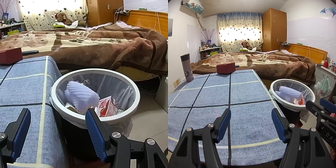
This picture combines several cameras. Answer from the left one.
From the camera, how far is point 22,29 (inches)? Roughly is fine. Somewhere near 83 inches.
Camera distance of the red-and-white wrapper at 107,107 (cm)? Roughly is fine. 28 centimeters.
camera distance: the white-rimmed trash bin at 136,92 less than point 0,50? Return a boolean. true
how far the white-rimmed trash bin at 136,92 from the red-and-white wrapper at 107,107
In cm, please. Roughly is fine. About 9 centimeters.
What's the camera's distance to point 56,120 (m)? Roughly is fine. Somewhere near 0.27 meters.
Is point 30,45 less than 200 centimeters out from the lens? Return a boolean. true
